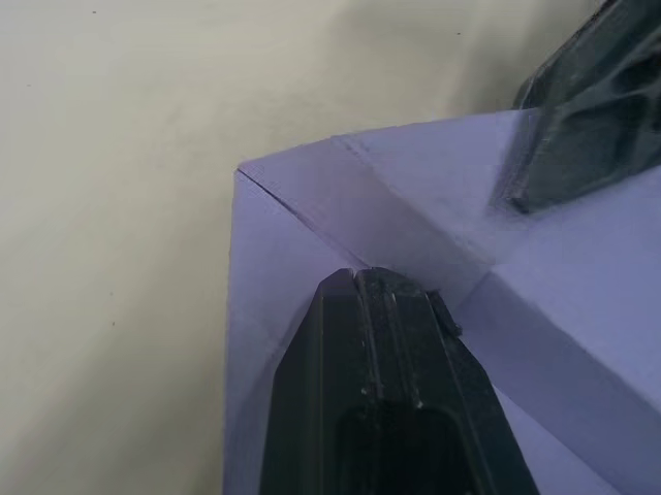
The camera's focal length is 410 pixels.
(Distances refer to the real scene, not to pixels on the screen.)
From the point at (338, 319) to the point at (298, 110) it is 0.09 metres.
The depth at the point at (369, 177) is 0.09 metres.
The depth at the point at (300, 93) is 0.13 metres.
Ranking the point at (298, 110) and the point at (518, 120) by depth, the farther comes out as the point at (298, 110).
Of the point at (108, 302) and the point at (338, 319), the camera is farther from the point at (108, 302).
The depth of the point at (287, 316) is 0.09 metres.
